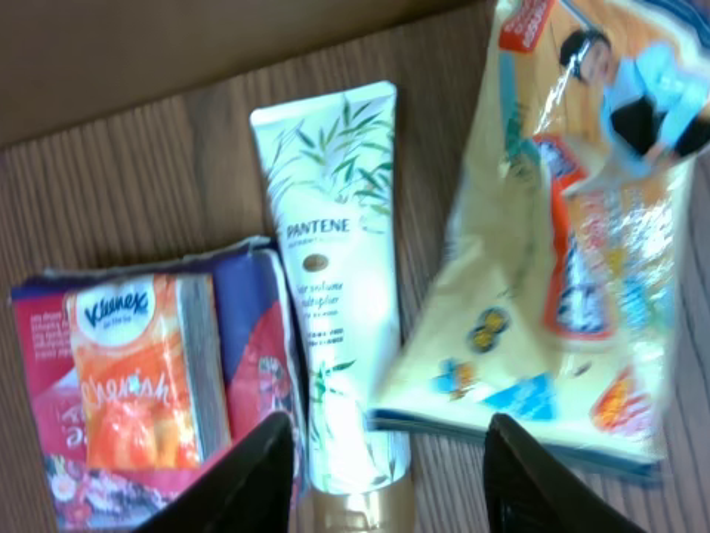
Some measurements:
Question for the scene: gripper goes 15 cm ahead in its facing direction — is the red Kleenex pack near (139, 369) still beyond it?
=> No.
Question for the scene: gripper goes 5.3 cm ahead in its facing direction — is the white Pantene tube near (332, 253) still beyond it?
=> Yes.
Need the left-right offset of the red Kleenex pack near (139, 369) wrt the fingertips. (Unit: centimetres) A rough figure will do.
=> 10 cm left.
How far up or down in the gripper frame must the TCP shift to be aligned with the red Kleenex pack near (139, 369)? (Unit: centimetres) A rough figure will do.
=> 5 cm down.
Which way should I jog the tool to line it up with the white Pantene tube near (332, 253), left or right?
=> Left.
